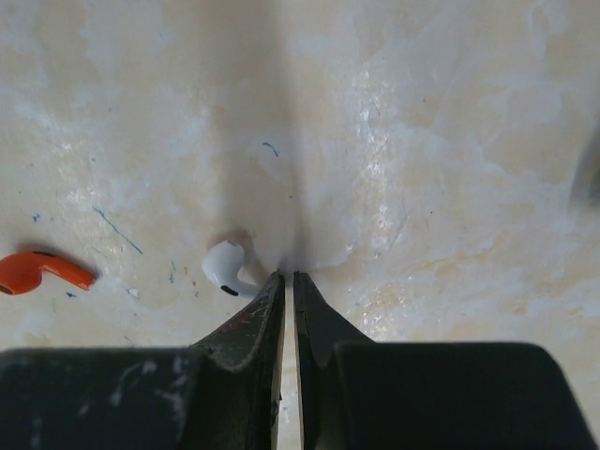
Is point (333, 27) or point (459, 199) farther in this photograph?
point (459, 199)

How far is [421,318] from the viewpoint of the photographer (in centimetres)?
16.4

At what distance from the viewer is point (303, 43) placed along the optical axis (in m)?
0.11

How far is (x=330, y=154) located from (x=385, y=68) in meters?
0.03

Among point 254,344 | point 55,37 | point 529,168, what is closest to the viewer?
point 254,344

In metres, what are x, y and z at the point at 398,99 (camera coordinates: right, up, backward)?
(0.033, 0.042, -0.121)

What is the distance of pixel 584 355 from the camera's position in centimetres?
18.0

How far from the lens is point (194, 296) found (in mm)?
153

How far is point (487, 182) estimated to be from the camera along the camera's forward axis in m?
0.14

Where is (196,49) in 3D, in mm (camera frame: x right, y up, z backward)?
(-32, 54, -111)

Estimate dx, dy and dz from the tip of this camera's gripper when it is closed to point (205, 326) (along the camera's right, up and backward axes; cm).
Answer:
(-3.7, -2.3, -1.1)

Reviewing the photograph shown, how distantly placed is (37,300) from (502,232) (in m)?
0.19

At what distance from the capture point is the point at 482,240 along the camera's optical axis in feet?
0.48

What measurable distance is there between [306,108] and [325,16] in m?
0.03

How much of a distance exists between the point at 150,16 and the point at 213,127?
36 mm

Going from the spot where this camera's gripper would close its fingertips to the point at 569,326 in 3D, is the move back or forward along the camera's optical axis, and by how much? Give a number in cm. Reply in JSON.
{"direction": "forward", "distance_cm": 2.2}

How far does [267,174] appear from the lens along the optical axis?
13.0 centimetres

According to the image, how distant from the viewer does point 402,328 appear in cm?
16.6

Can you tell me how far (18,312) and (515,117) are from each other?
0.21 meters

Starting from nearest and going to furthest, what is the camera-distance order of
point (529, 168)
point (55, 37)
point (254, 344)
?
point (254, 344) → point (55, 37) → point (529, 168)

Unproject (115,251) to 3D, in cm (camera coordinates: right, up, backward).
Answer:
(-7.1, -0.9, -14.1)

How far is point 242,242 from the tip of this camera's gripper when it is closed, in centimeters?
2.5

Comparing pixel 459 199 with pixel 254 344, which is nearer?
pixel 254 344

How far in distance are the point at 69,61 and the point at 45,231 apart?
0.206 feet

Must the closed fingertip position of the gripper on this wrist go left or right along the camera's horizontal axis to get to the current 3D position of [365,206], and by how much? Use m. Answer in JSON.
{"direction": "right", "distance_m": 0.028}

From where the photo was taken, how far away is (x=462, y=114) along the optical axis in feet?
0.41

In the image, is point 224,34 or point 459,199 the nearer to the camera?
point 224,34
